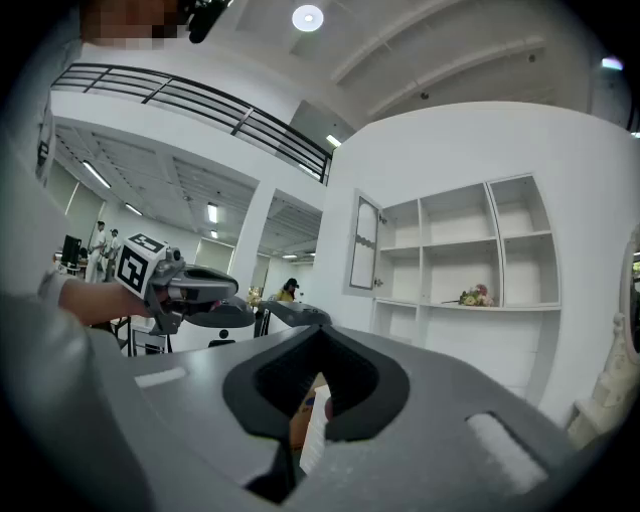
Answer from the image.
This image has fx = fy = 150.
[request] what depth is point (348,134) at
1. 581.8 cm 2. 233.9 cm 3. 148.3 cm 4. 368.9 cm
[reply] 4
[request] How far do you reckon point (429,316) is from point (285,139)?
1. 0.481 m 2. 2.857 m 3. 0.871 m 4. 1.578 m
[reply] 2
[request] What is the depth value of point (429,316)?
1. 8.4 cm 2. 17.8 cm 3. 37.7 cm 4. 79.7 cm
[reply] 4
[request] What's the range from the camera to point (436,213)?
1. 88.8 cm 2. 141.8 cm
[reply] 1
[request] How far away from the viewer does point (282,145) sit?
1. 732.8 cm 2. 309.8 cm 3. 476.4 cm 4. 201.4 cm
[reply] 4
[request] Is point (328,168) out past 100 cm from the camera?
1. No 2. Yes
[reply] 2
